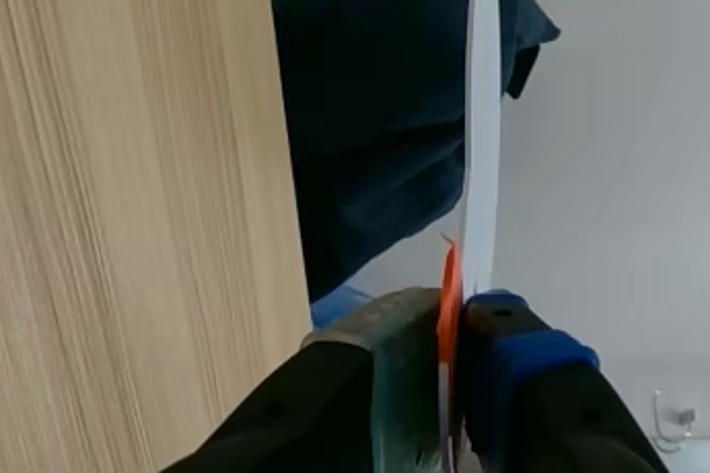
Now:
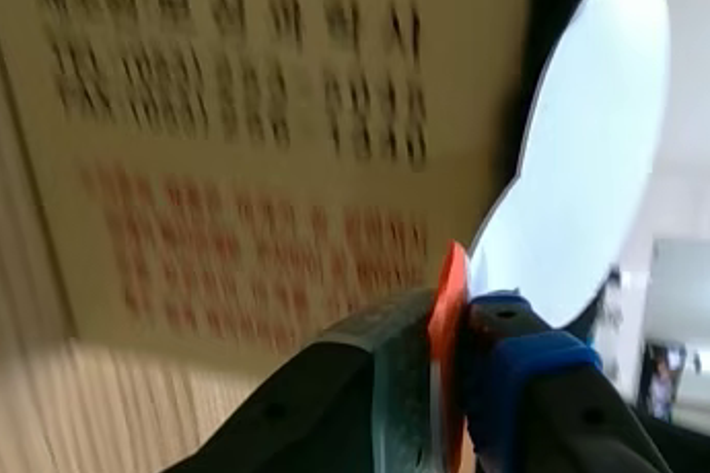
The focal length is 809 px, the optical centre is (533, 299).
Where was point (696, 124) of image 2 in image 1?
[611, 328]
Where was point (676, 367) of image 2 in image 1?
out of view
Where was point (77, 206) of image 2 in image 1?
out of view
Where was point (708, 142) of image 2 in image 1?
[627, 342]
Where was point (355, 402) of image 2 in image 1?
on the gripper
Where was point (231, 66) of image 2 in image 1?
out of view
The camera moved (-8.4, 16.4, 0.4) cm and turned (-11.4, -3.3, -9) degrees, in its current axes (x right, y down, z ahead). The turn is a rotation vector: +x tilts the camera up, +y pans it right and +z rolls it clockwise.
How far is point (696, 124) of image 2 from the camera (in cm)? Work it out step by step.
Same point in image 1: (611, 328)
Lens distortion: small
Without the rotation = (611, 328) rotated by (11.4, 3.3, 9) degrees = (667, 182)
Parallax in y = 182 - 124 = 58 px
Pixels from centre = 182 - 299 = -117 px
Depth = (focal length * move down - pixels from centre * move ahead) / parallax = (809 * 16.4 - (-117) * 0.4) / 58 = (13267.6 - (-46.8)) / 58 = 13314.4 / 58 = 229.6 cm
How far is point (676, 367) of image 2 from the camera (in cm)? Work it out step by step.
Same point in image 1: out of view, so can't triangulate
Depth by eye: about 324.6 cm
